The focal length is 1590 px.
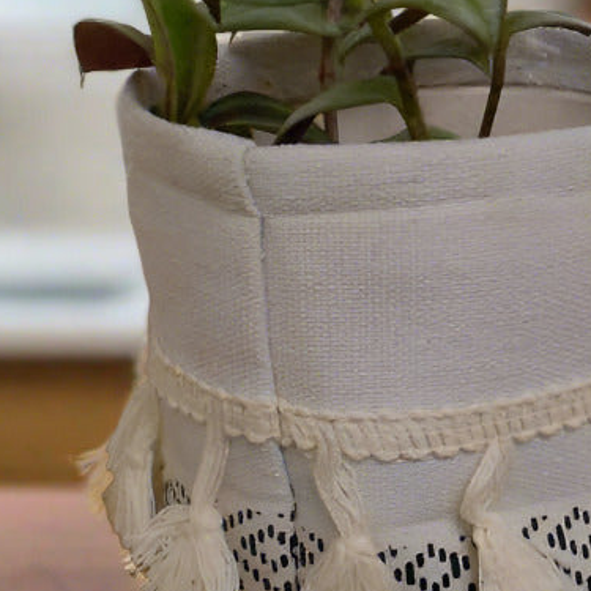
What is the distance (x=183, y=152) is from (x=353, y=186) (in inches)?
2.4

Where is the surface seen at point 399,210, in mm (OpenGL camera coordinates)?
(31, 25, -471)

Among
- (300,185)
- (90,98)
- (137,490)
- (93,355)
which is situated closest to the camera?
(300,185)

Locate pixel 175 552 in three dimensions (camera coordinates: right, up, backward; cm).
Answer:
(-4, -8, -53)

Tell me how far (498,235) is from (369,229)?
0.13 feet

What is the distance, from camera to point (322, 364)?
1.61 ft

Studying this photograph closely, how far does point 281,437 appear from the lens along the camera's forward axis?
1.66 feet

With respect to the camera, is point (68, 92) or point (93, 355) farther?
point (68, 92)

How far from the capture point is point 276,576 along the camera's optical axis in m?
0.52

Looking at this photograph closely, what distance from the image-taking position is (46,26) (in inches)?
86.3

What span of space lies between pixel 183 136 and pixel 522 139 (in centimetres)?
11

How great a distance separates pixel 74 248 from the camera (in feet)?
6.98

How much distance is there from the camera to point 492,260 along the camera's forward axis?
1.57 ft

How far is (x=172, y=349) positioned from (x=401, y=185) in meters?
0.12

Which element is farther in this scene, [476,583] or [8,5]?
[8,5]

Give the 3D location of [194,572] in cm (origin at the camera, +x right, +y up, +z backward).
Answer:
(-3, -9, -52)

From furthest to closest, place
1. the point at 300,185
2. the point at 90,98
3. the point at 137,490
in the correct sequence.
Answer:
the point at 90,98 → the point at 137,490 → the point at 300,185

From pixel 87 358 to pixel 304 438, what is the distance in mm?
1147

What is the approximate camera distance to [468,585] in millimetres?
510

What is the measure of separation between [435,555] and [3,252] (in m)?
1.66

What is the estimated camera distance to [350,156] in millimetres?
465

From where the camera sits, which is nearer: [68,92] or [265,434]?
[265,434]

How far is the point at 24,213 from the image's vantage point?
7.36ft
